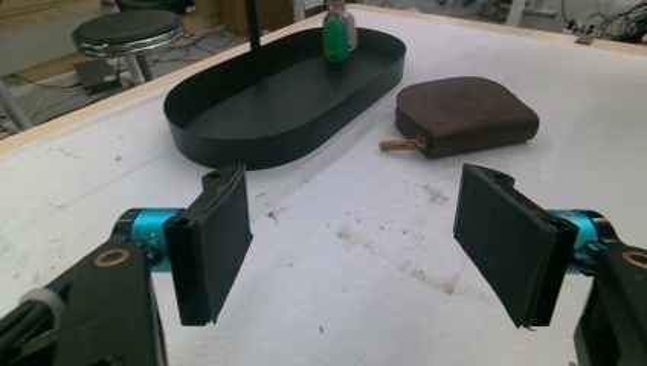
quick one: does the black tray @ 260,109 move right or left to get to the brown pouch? right
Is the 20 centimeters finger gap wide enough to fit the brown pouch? yes
